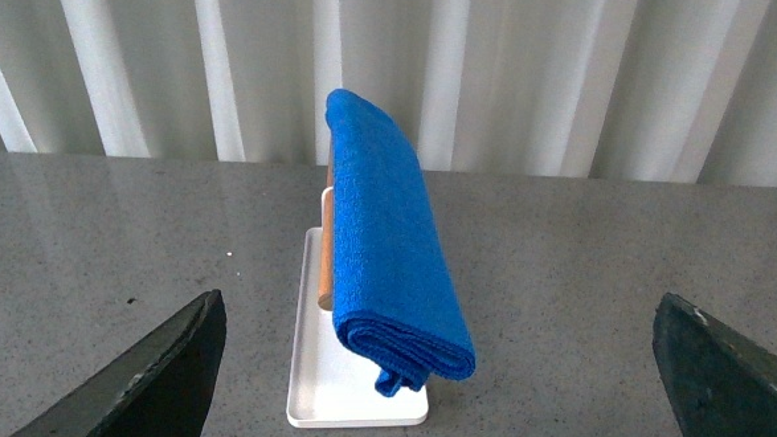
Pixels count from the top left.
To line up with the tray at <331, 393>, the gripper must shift left.
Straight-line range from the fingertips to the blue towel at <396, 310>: 20.1 centimeters.
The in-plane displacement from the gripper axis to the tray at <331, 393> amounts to 5.2 centimeters left and 26.8 centimeters down.
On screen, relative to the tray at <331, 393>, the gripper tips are higher.
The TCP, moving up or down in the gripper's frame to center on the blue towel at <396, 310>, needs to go 13.3 centimeters down.
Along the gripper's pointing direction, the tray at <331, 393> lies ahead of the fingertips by 20.7 centimeters.
